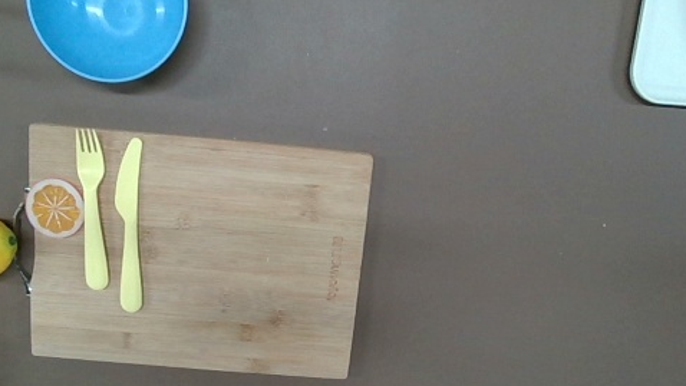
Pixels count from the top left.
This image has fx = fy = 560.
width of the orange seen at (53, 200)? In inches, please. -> About 2 inches.
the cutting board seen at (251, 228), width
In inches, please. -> About 13 inches.
